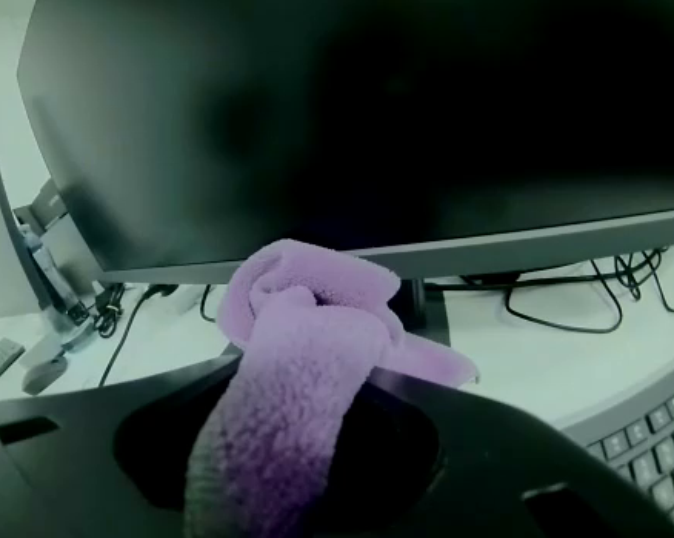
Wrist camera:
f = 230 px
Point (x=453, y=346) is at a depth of 7.5 inches.
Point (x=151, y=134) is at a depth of 3.6 inches.
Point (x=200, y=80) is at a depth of 2.9 inches.
